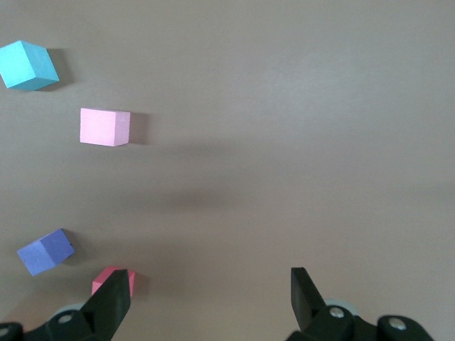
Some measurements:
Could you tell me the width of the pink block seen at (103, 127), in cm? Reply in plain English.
Edge to edge, the pink block seen at (103, 127) spans 8.0 cm.
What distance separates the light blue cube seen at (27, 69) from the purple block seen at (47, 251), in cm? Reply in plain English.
Measured in 3D, the distance from the light blue cube seen at (27, 69) to the purple block seen at (47, 251) is 33.3 cm.
